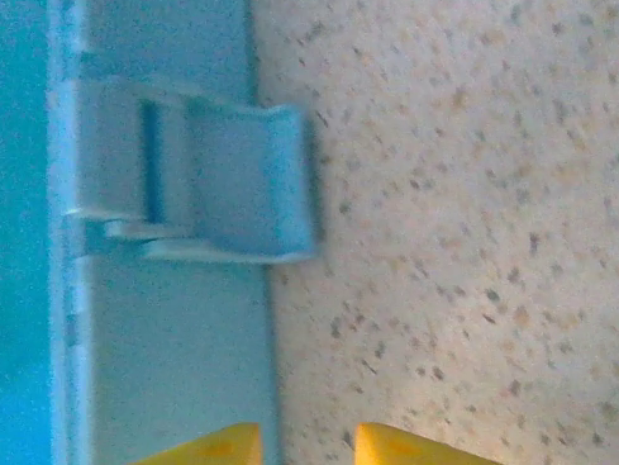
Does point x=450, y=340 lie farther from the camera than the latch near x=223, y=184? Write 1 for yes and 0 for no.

0

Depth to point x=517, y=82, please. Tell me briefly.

12.3 centimeters from the camera.

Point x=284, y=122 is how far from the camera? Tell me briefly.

Around 15.9 centimeters.

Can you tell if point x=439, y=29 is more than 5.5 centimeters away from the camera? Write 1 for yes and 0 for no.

1

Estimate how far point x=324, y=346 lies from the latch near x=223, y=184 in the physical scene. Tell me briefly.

5.7 centimeters

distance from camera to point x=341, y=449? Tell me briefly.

Maybe 14.1 centimeters.

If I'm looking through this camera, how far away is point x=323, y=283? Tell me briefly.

Estimated at 15.2 centimeters.

